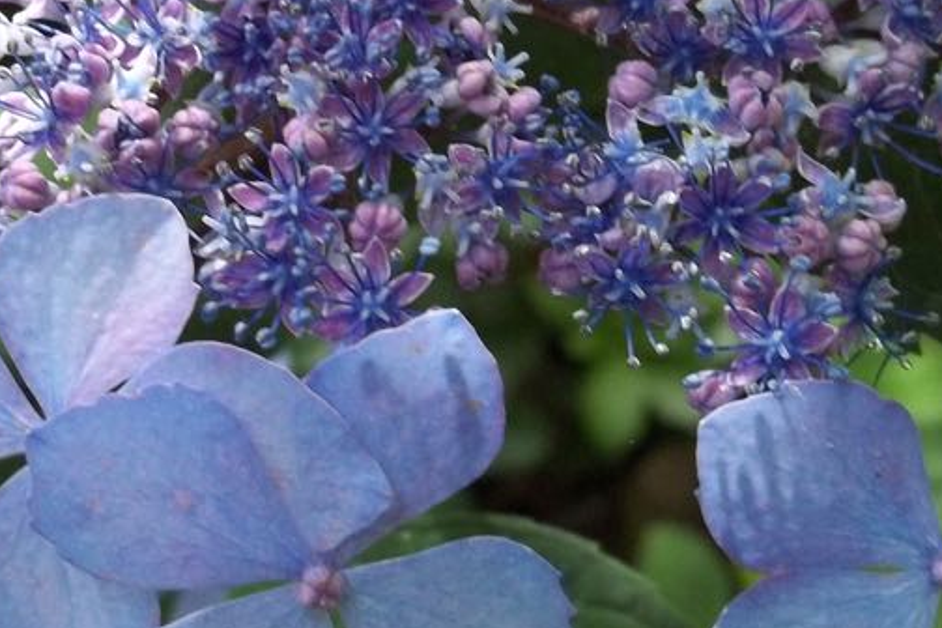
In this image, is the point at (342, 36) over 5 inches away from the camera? yes
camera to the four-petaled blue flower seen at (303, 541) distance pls 7.8 inches
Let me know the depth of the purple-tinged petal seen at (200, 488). 7.6 inches
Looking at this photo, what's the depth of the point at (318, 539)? 7.8 inches
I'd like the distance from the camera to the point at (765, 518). 7.8 inches
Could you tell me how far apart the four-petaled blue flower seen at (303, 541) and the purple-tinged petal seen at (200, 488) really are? 0.3 inches
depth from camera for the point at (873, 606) 7.9 inches
